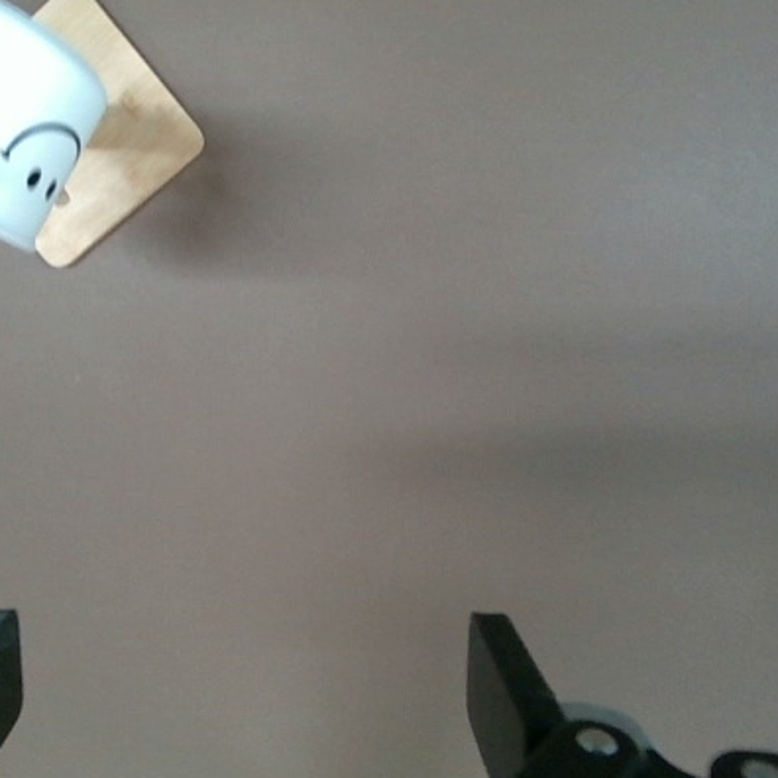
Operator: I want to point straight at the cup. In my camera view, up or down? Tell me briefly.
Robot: Up from the camera's view.
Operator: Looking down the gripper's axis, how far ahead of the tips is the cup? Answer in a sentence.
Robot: I'd say 16.4 cm.
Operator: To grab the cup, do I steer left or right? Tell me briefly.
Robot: Left, as far as I can tell.
